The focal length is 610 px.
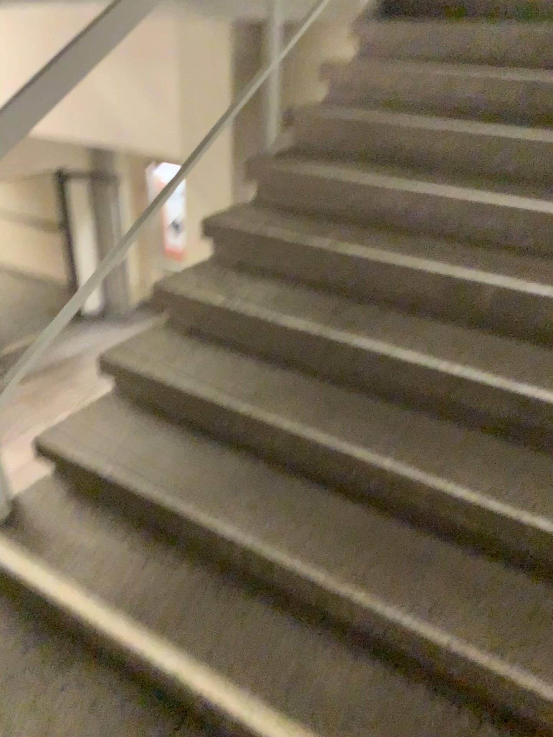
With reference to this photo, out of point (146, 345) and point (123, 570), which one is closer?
point (123, 570)

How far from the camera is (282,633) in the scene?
1426mm

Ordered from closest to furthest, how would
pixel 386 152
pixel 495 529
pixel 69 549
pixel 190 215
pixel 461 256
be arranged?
pixel 495 529, pixel 69 549, pixel 461 256, pixel 386 152, pixel 190 215

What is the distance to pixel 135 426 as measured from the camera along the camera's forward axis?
189 cm

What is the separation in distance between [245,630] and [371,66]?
2252mm

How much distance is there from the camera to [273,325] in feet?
6.32

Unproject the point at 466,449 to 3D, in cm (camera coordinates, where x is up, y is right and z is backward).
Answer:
(-24, 51, -162)

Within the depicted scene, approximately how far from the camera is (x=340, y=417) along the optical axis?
5.60 feet

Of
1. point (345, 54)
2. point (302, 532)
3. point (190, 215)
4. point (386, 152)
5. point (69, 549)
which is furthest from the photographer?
point (190, 215)

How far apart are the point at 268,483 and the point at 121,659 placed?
1.83 feet

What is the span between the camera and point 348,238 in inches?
82.1

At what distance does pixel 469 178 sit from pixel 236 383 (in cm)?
108

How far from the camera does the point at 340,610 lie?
145 cm

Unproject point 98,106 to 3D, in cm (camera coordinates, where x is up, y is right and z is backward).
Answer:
(177, -124, -424)

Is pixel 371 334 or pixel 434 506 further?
pixel 371 334

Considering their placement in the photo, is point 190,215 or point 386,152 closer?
point 386,152

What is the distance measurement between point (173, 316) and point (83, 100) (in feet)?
9.66

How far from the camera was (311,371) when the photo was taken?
185 centimetres

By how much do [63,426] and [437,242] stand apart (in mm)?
1358

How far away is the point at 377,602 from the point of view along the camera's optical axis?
1383mm

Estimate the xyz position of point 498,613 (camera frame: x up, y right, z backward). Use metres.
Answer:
(-0.55, 0.49, -1.33)

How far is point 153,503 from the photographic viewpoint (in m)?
1.65

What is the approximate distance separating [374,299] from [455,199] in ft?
1.55
